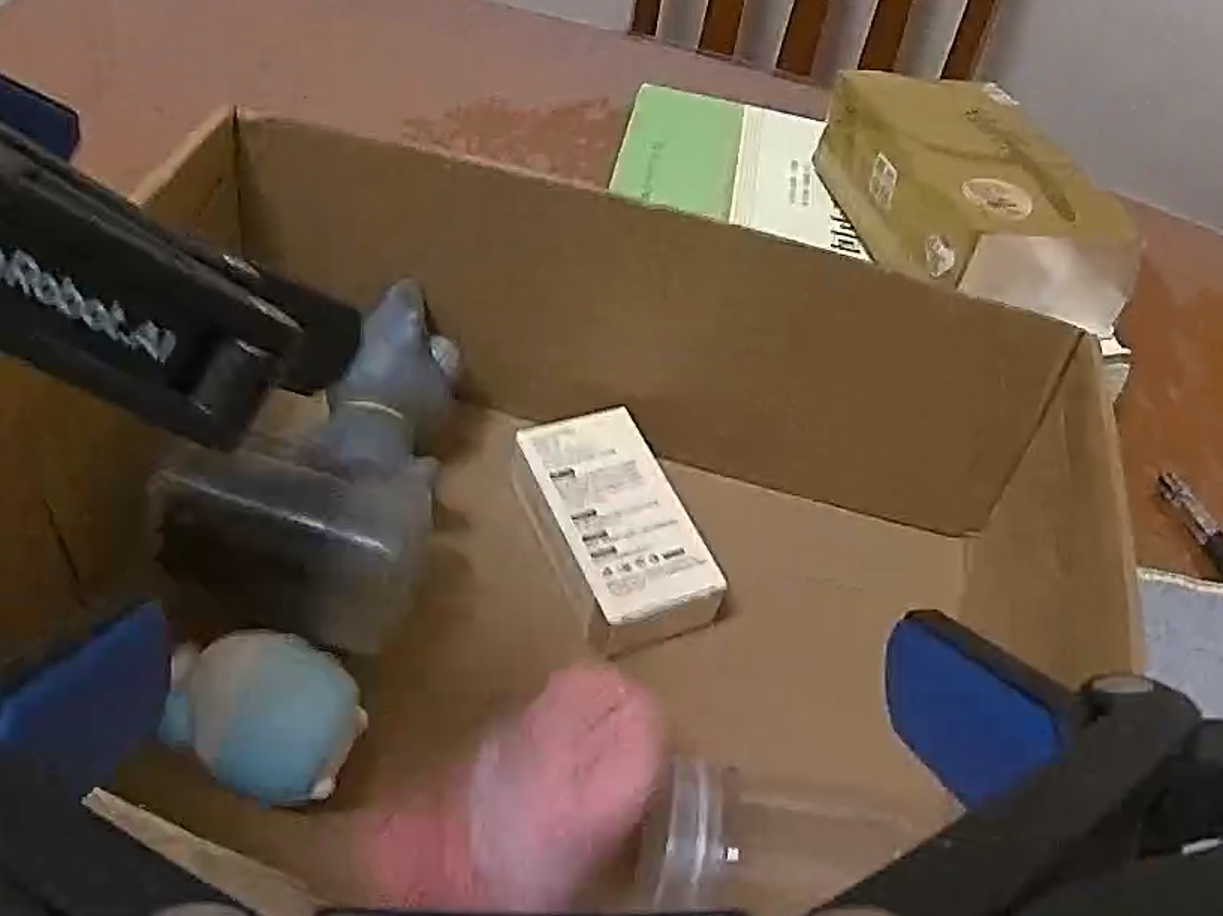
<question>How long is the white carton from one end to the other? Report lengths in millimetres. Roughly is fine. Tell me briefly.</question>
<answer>End to end, the white carton spans about 82 millimeters.</answer>
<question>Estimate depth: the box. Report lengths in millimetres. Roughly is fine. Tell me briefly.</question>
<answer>Along the camera's viewing axis, the box is 304 millimeters out.</answer>
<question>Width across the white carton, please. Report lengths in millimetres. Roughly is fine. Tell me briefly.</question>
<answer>To fit around the white carton, the fingers should spread 45 millimeters.</answer>
